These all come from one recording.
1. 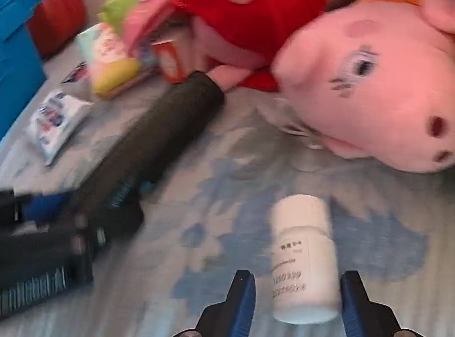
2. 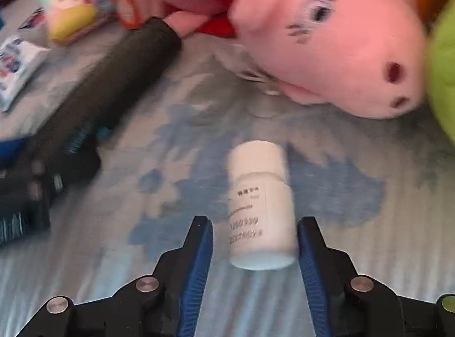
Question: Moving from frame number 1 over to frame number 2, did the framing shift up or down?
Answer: down

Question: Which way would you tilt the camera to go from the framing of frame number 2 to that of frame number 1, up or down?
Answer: up

